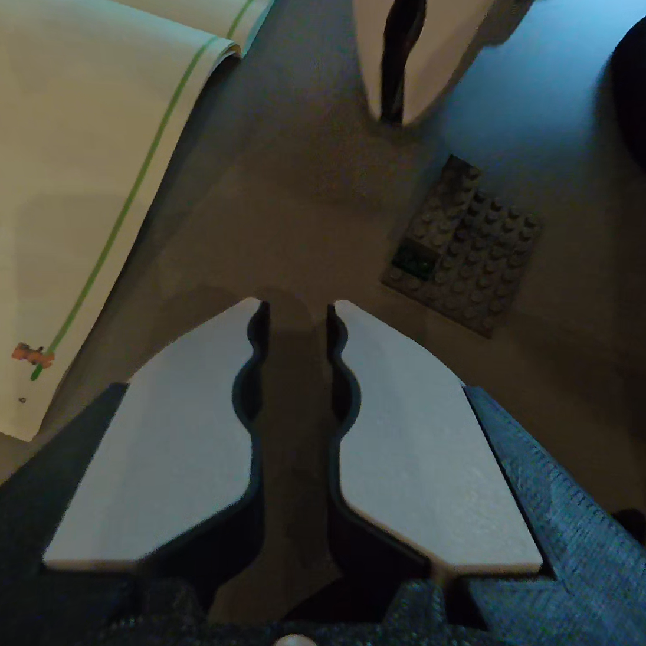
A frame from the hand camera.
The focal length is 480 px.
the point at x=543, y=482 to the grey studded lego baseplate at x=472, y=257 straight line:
5.4 in
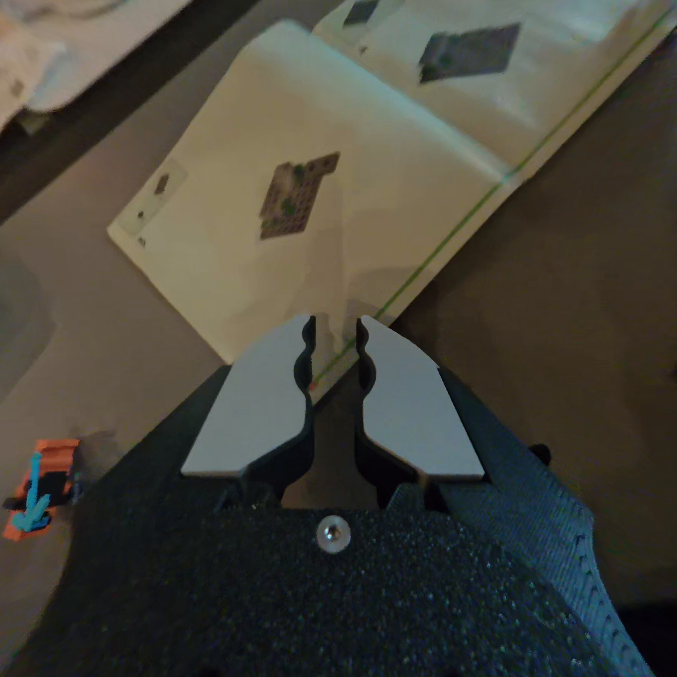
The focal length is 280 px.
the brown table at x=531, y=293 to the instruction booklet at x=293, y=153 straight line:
6.1 in
